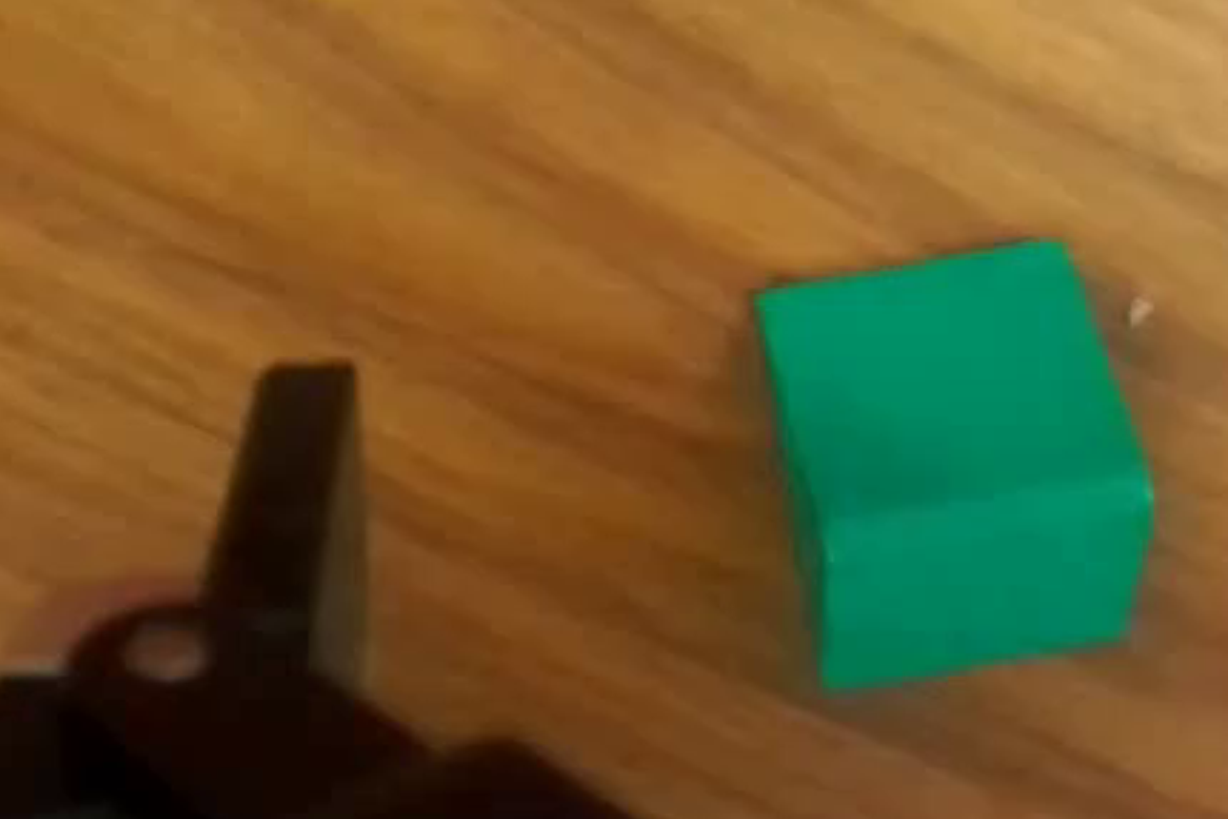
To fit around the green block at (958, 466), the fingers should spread 3.1 cm.
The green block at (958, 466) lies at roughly 17.9 cm from the camera.
